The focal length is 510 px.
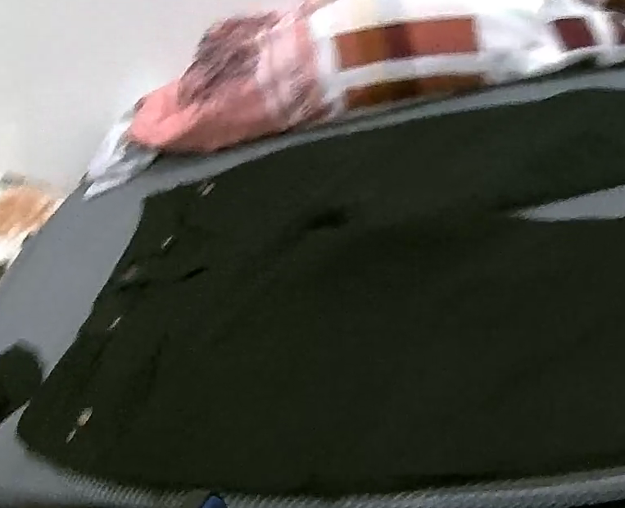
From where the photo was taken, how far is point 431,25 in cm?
54.6

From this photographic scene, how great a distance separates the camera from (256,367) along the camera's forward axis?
30.8 centimetres

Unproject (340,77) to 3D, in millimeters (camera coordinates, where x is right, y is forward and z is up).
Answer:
(24, 578, 211)

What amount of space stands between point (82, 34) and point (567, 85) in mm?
799

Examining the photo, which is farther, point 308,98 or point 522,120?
point 308,98

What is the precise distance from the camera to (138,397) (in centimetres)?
33.0

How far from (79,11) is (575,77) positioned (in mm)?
812

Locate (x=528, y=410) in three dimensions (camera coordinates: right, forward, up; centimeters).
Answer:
(10.5, 22.2, -7.6)

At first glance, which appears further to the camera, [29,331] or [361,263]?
[29,331]

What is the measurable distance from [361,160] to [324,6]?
0.862 ft

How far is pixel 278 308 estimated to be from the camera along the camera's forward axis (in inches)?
13.39

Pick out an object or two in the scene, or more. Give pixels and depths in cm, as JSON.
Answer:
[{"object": "grey table", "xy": [622, 486], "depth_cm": 17.9}]

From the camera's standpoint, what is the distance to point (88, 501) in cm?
30.4

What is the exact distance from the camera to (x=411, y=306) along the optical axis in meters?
0.301

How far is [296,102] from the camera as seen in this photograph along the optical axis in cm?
61.0

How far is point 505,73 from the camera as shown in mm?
552
